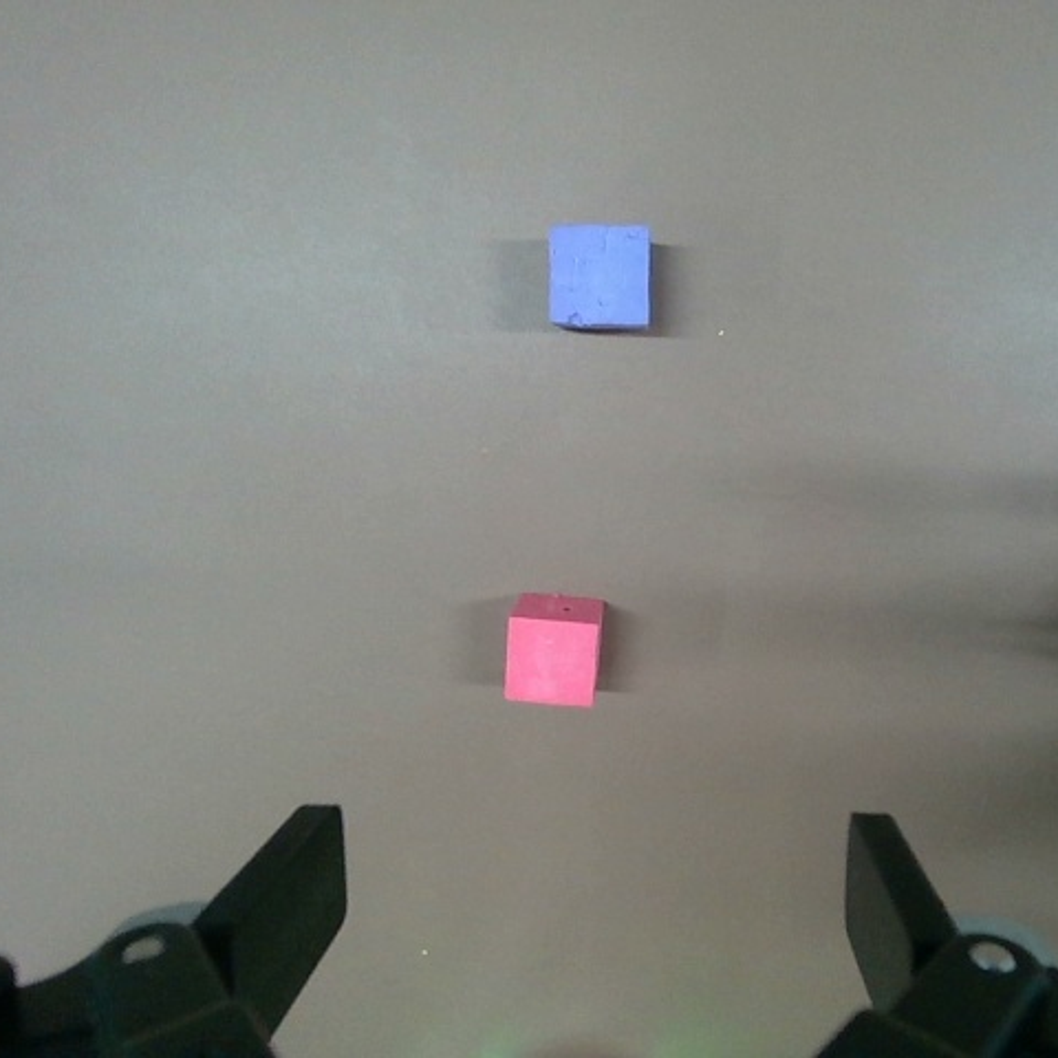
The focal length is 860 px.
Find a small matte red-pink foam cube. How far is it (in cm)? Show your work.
Location: (552, 629)
Endpoints: (548, 704), (557, 597)
Span in pixels = √((557 − 548)² + (704 − 597)²) = 107 px
Physical span ≈ 7.4 cm
Depth = focal length × physical span ÷ span in pixels = 860 × 7.4 ÷ 107 = 59.5 cm
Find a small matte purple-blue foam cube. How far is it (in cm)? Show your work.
Location: (596, 258)
Endpoints: (599, 225), (599, 329)
Span in pixels = 329 − 225 = 104 px
Physical span ≈ 6.2 cm
Depth = focal length × physical span ÷ span in pixels = 860 × 6.2 ÷ 104 = 51.3 cm
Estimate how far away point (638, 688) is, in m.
0.634
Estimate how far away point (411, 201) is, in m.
0.567
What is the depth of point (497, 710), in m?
0.637
